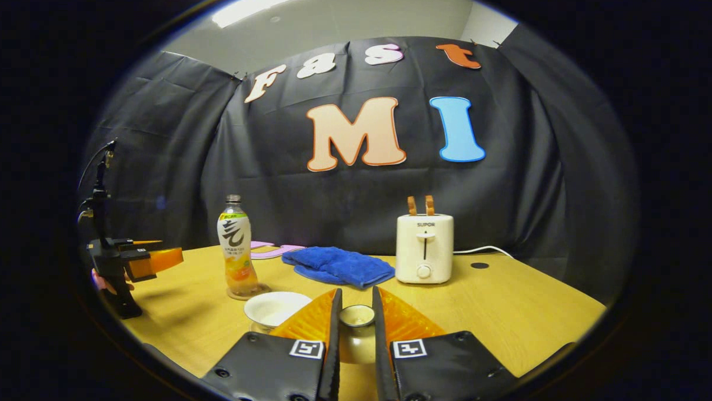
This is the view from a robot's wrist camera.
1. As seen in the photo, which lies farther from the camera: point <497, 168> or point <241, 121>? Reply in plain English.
Ranking point <497, 168> and point <241, 121> by depth, the farther comes out as point <241, 121>.
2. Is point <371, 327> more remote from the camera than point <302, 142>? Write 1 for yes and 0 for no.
0
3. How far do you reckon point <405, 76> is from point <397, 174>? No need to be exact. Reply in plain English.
Point <405, 76> and point <397, 174> are 528 mm apart.
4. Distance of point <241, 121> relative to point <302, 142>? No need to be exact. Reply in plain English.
The 3D distance between point <302, 142> and point <241, 121> comes to 591 mm.
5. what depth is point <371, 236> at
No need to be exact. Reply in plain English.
From the lens, point <371, 236> is about 727 mm away.
